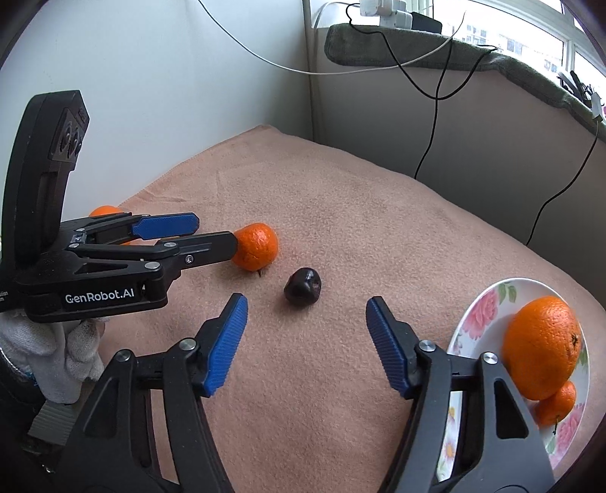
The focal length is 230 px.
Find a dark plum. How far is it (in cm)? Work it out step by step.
Position in the image: (303, 286)
Edges: (294, 306), (313, 269)
Apparent size = sqrt((313 - 294)^2 + (306 - 269)^2) = 42 px
Physical size ≈ 2.9 cm
Distance = focal length * physical size / apparent size = 230 * 2.9 / 42 = 15.9 cm
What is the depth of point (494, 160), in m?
0.248
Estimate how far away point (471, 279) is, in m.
0.161
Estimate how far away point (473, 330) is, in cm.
11.2
